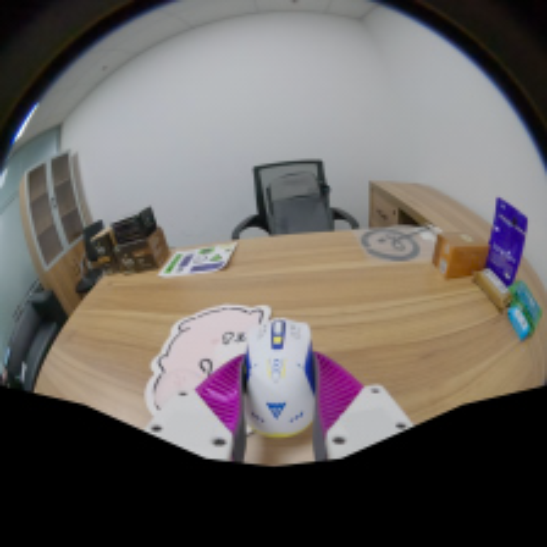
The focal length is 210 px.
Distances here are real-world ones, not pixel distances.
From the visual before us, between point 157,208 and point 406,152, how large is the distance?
215.0 cm

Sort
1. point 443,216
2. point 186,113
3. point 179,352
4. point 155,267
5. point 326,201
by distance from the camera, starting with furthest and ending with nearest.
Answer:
point 186,113, point 326,201, point 443,216, point 155,267, point 179,352

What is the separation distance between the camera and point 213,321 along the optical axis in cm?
34.3

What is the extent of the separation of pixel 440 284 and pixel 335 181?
1.334 meters

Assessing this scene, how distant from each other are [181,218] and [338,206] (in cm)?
129.8

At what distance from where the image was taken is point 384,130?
1.168 m

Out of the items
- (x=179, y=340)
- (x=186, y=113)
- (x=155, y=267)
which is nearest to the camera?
(x=179, y=340)

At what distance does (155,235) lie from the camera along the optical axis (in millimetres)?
539

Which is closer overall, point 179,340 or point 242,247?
point 179,340

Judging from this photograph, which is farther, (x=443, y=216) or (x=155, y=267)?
(x=443, y=216)

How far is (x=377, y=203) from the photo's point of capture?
1093 millimetres

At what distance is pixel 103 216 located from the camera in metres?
1.669

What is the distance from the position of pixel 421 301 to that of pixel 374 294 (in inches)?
3.53

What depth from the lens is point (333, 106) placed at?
1125mm

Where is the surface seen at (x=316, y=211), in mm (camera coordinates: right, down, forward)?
(216, -315, 1048)

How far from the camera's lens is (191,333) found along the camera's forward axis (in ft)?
1.062

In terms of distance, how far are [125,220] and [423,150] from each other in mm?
1952

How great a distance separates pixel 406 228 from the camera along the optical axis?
52.5cm

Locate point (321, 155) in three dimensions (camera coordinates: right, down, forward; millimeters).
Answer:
(342, -853, 1354)

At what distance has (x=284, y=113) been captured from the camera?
119.8 centimetres

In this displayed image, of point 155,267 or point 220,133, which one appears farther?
point 220,133

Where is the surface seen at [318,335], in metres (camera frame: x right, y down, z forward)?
(0.064, 0.090, 0.293)

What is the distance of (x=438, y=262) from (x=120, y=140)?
230.1 centimetres
